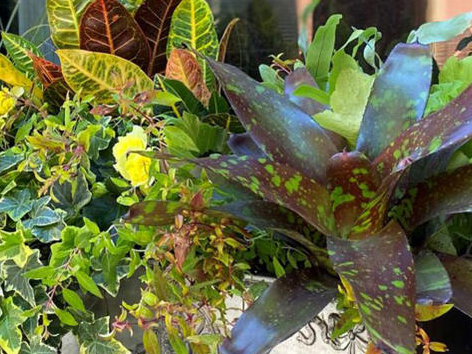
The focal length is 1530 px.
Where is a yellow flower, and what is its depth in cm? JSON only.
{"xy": [131, 158], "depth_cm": 166.2}
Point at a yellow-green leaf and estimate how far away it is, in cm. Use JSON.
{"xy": [102, 74], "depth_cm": 183.4}
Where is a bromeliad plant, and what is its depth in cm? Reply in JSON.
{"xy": [403, 201], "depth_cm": 159.3}
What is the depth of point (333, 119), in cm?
159.3
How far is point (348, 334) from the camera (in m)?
1.66
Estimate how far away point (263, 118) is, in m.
1.54
